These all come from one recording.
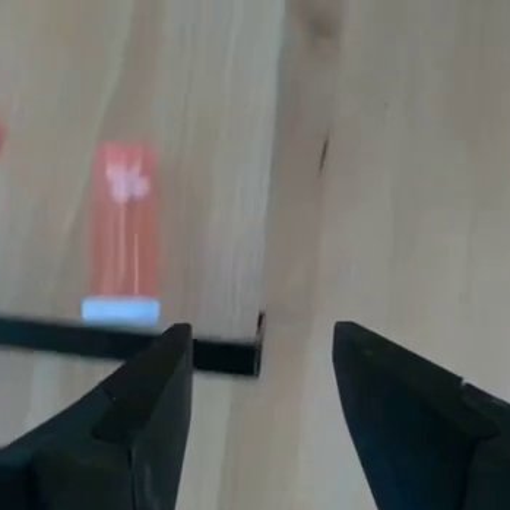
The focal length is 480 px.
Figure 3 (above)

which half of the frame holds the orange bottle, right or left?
left
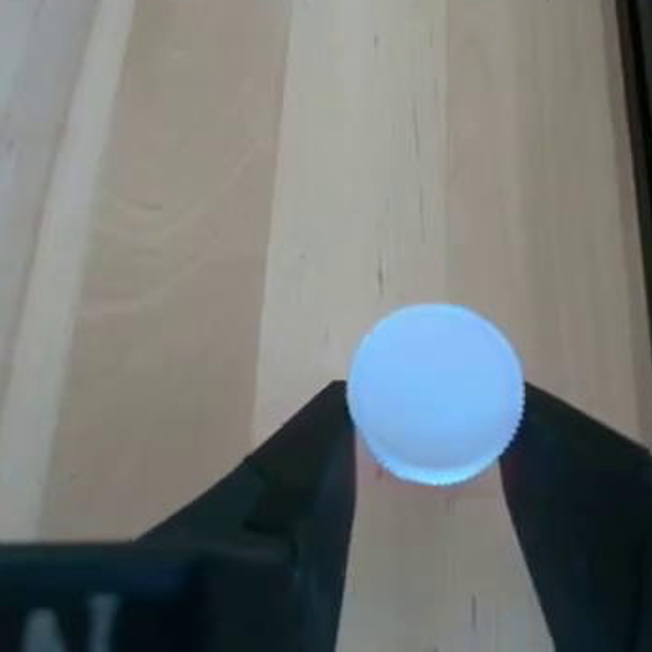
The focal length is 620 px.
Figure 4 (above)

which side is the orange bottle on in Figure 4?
right
